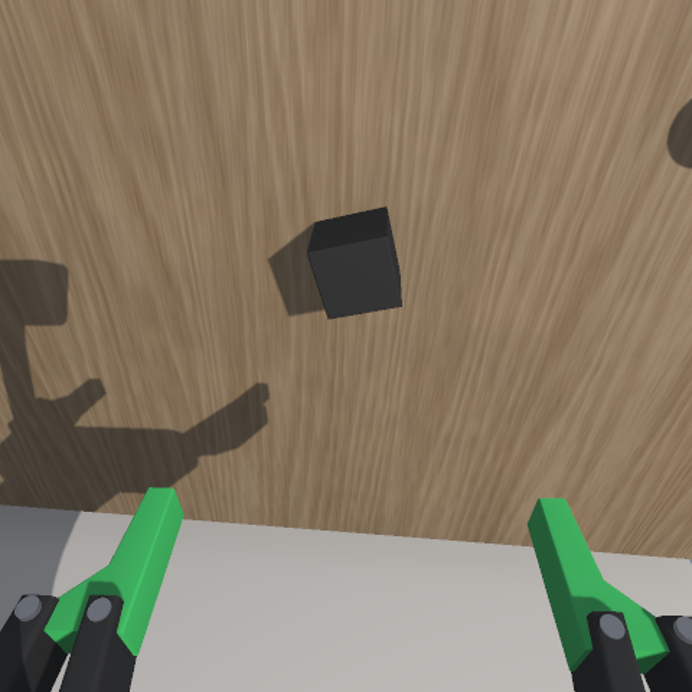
the block located at [355, 264] forward separation from fingertips along the gripper's axis - 120 millimetres
gripper advance to level with the surface at [300, 659] - 59 millimetres
the surface at [258, 202] approach depth from the gripper tips - 159 millimetres
side shift to align with the surface at [258, 202] - 51 millimetres left
